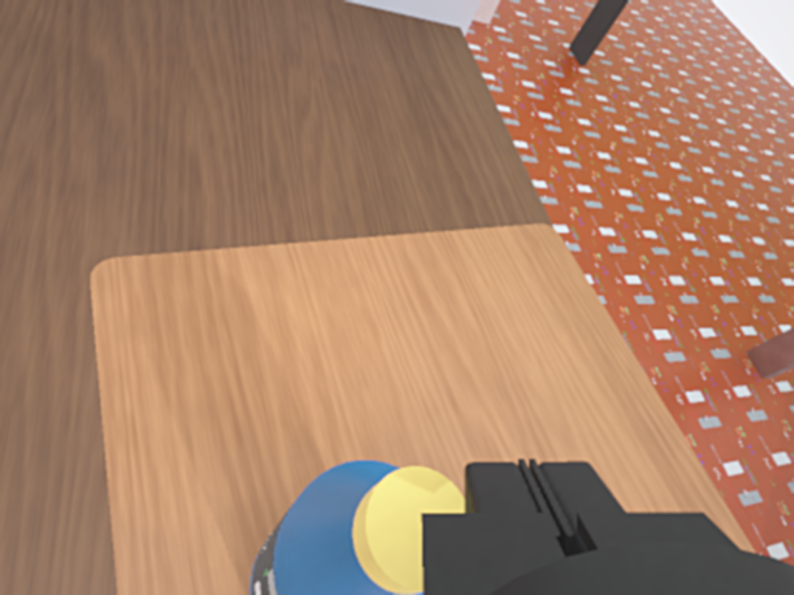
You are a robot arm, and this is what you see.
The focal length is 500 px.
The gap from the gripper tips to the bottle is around 38 millimetres.
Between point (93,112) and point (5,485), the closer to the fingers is point (5,485).
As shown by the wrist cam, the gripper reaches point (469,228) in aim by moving up.
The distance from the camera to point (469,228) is 441 millimetres.
